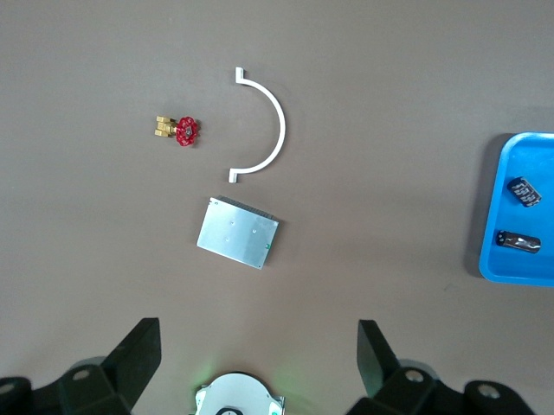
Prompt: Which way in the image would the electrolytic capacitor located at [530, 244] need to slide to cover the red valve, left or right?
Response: left

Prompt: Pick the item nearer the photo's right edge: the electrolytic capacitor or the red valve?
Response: the electrolytic capacitor

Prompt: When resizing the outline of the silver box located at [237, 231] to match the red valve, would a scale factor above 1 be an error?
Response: yes

